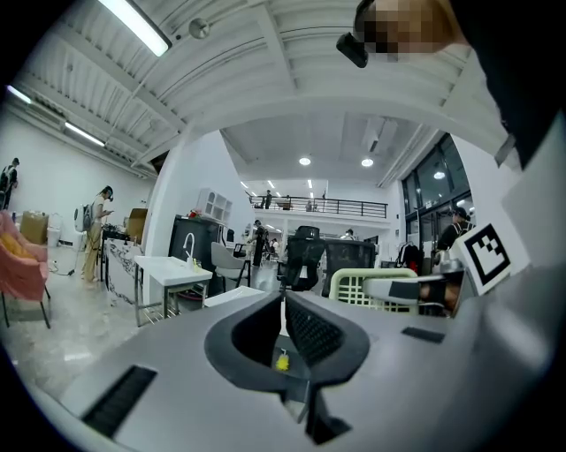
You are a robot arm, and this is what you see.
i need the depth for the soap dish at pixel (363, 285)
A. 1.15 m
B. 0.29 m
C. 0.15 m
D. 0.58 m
C.
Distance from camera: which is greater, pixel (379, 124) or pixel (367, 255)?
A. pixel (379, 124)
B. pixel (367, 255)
A.
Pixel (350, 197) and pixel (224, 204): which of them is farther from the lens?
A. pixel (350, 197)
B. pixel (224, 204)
A.
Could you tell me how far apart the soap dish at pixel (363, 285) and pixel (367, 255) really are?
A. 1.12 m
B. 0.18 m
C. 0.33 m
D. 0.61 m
A.
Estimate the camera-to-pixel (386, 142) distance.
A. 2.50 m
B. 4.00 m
B.
